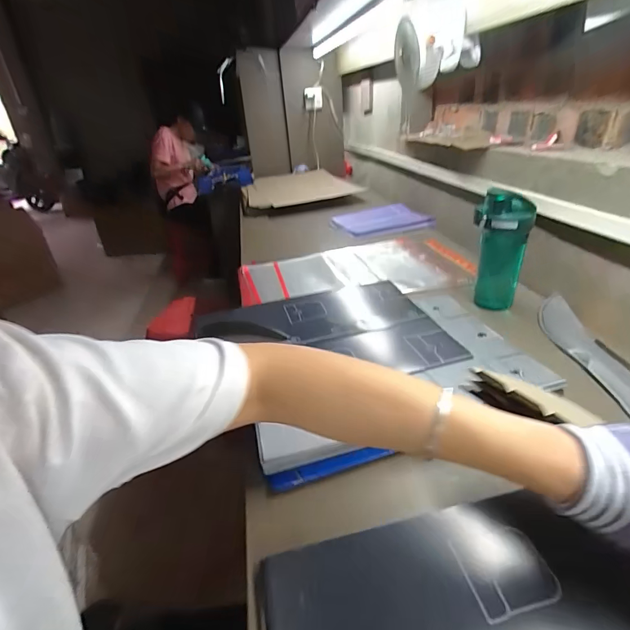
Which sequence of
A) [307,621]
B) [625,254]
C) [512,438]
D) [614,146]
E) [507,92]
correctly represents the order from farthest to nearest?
[507,92] > [614,146] > [625,254] > [307,621] > [512,438]

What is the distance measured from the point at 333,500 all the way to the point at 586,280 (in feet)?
2.31

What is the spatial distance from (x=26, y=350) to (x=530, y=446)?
1.060 feet

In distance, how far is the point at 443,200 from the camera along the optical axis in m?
1.40

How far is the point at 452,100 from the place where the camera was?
126.2 cm

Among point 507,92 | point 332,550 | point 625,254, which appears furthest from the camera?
point 507,92

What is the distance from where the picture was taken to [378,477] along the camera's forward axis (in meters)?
0.43

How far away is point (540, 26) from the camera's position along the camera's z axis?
727 millimetres

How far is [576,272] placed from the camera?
2.522ft

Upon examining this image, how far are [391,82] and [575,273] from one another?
120.1cm

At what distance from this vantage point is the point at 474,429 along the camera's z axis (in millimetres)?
280

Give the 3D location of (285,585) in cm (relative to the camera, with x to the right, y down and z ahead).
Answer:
(-2.5, 23.2, 32.2)

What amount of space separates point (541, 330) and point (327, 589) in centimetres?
57.2

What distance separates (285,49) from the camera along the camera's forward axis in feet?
6.83

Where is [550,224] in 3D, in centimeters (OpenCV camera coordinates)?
(48.2, -18.5, 76.8)

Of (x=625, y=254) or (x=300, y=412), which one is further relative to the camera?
(x=625, y=254)

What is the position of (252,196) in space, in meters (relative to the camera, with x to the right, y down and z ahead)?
(-0.323, -0.615, 1.947)

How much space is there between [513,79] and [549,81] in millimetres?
116

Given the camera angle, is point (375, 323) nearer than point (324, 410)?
No

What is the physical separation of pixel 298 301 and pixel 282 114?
2.16 metres

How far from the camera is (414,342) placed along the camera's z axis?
596 mm

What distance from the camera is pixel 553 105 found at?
90.0 cm
